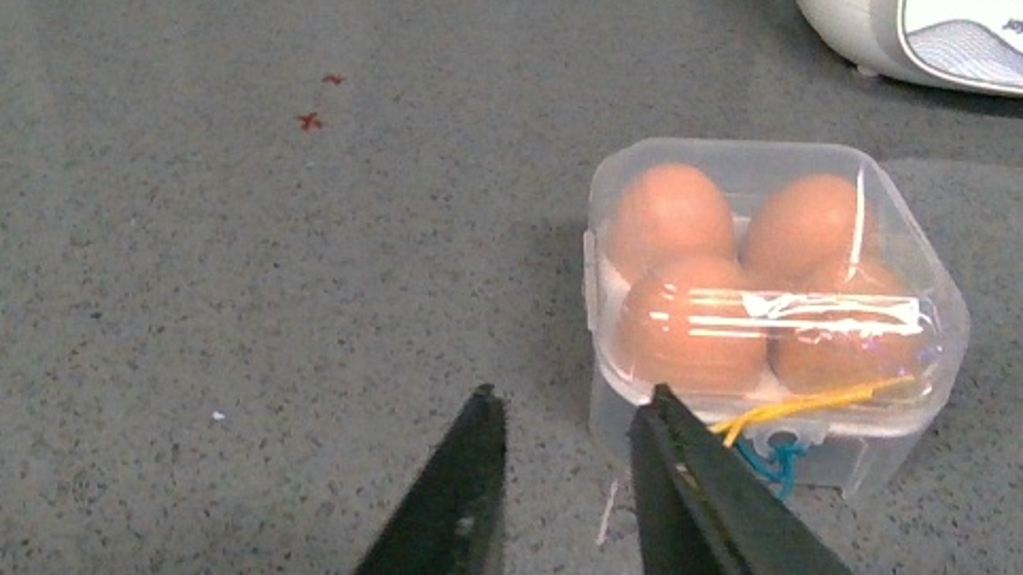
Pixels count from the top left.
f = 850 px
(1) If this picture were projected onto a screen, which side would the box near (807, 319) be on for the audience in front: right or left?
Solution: Right.
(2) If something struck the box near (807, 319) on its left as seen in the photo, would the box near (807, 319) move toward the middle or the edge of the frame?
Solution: The edge.
